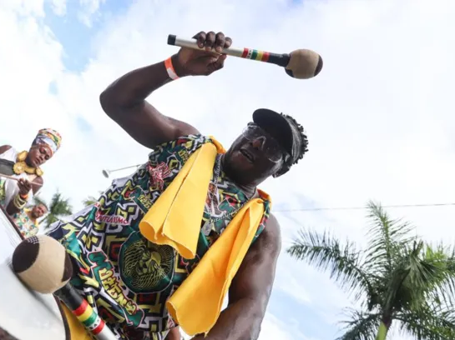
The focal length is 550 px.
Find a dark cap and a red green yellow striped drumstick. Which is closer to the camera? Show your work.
Dark cap: at (279, 129), depth ≈ 149.6 cm
Red green yellow striped drumstick: at (287, 61), depth ≈ 136.0 cm
Depths: 136.0 < 149.6
Closer to the camera: red green yellow striped drumstick
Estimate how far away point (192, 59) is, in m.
1.350
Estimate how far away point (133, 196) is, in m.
1.402
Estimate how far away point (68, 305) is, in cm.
104.8
